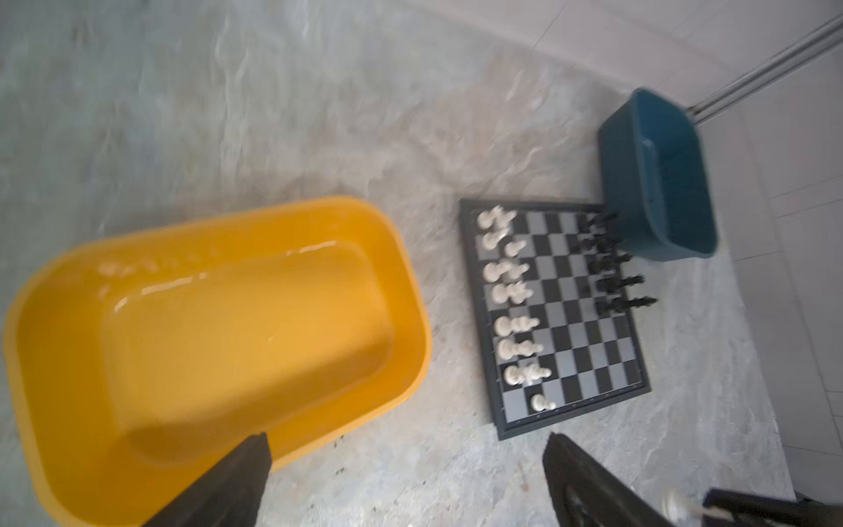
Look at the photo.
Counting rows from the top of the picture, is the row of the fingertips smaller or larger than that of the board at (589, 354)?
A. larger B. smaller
A
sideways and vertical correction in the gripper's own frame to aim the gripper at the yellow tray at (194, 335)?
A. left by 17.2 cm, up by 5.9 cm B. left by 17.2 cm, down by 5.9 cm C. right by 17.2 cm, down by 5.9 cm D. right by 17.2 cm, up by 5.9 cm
B
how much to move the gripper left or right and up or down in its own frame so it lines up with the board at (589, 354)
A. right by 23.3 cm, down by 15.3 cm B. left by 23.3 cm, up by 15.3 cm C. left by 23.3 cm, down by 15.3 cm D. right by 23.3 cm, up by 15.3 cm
A
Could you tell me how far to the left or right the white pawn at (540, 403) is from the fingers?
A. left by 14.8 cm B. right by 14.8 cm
B
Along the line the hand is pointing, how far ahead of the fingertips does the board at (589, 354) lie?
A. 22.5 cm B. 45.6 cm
A
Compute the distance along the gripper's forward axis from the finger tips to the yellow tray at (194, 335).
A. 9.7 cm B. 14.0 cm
B
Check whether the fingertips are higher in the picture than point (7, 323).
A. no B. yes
A
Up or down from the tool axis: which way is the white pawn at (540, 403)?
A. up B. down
B
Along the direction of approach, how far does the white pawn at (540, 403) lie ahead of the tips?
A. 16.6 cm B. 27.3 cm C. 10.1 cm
A
